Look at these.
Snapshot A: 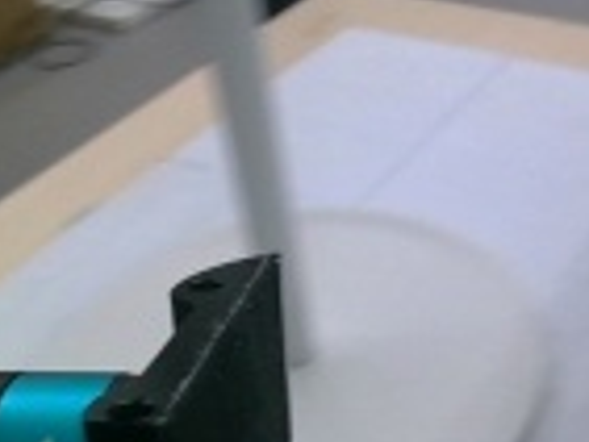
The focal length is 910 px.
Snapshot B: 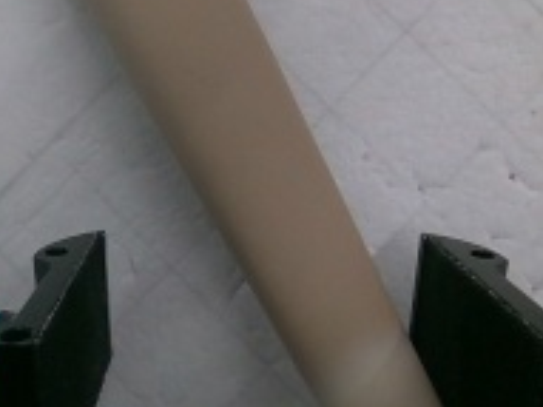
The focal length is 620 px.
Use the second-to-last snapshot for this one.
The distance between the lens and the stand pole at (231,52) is 304 mm.
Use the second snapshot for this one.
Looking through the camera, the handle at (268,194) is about 78 mm away.
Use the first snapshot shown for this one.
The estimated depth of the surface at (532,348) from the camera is 368 mm.
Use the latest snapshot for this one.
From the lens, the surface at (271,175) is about 79 mm away.
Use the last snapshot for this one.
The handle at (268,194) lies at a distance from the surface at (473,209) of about 50 mm.
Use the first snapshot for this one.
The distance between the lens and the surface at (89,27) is 2299 mm.
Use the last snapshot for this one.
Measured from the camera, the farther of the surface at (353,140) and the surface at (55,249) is the surface at (353,140).
